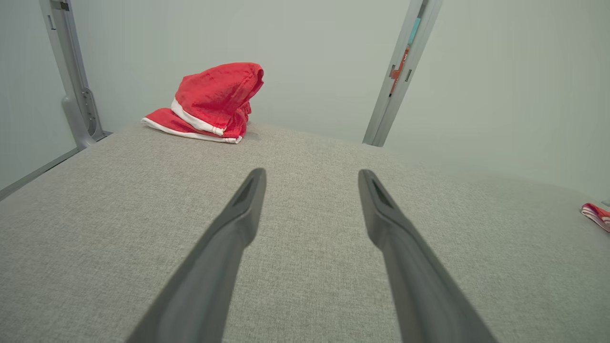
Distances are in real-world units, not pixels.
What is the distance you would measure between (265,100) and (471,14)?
2.030 ft

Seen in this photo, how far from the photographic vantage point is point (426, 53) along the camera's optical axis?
650 mm

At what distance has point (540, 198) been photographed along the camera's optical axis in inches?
16.70

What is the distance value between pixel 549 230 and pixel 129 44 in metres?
1.077

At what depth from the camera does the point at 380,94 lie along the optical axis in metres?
0.716

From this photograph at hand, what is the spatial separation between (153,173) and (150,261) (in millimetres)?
129

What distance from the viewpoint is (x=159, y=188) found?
0.870 ft

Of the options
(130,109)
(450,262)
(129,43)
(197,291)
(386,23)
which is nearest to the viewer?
(197,291)

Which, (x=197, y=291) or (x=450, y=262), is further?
(x=450, y=262)

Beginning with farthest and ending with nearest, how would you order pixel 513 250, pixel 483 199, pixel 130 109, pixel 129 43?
1. pixel 130 109
2. pixel 129 43
3. pixel 483 199
4. pixel 513 250

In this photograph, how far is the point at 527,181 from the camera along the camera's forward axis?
492mm

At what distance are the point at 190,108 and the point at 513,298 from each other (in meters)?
0.467

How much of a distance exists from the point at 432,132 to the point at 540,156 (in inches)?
16.09

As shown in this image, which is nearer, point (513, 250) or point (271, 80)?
point (513, 250)

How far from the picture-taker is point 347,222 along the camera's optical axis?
0.879 ft

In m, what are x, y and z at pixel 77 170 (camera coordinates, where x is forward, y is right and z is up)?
(0.277, -0.282, -0.008)

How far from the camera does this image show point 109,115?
81.6 cm

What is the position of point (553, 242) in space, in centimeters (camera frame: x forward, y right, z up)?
(30.6, 34.8, -11.1)

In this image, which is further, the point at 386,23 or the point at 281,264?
the point at 386,23

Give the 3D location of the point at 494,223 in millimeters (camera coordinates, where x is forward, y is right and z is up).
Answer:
(316, 266, -83)

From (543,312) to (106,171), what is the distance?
0.506 m

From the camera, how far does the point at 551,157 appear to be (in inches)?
30.57

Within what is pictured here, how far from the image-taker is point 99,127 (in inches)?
33.10
